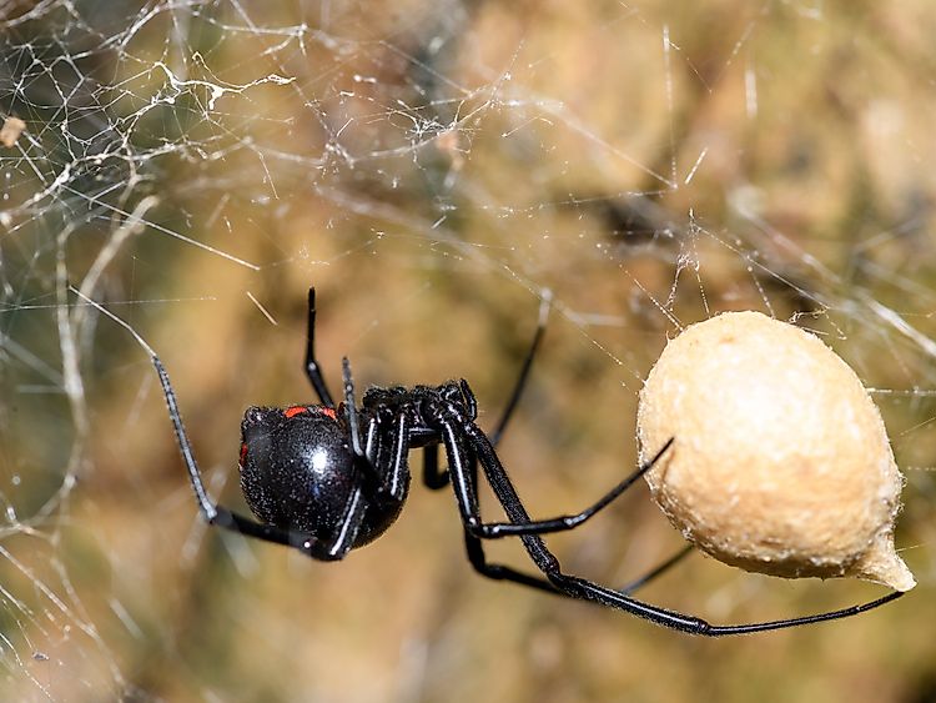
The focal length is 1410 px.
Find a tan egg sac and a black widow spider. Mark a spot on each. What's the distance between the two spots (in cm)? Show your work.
Tan egg sac: pixel (773, 452), depth ≈ 5.6 cm
Black widow spider: pixel (367, 482), depth ≈ 7.0 cm
Gap across the image ≈ 1.8 cm
Depth gap = 7.0 - 5.6 = 1.4 cm
Straight-line distance = √(gap across the image² + depth gap²) = √(1.8² + 1.4²) = 2.3 cm
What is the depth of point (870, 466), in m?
0.057
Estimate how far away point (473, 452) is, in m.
0.073
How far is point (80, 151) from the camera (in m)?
0.082
